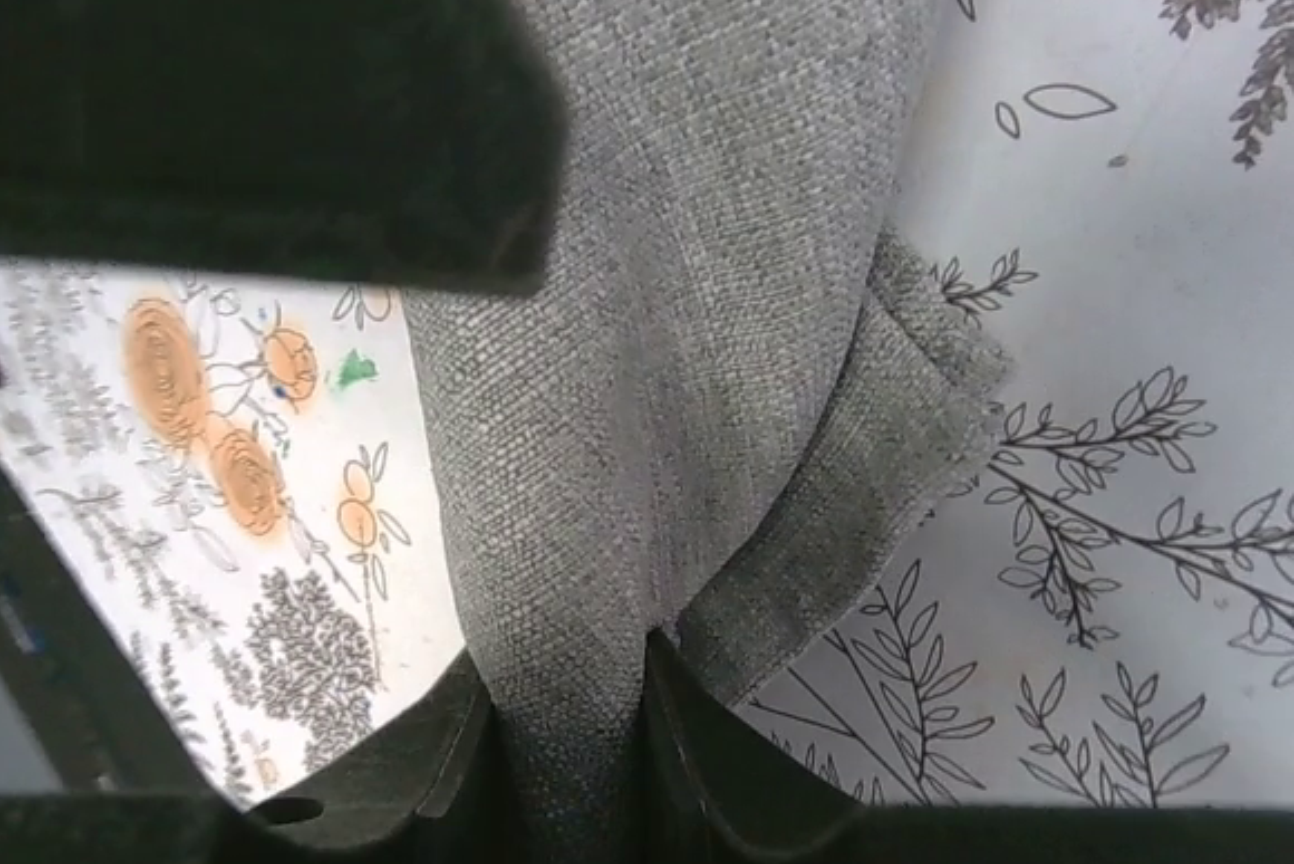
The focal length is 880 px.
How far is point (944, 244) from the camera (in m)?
0.109
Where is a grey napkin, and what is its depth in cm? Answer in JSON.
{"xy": [697, 438], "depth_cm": 11.4}
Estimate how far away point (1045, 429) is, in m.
0.108
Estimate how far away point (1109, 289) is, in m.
0.100
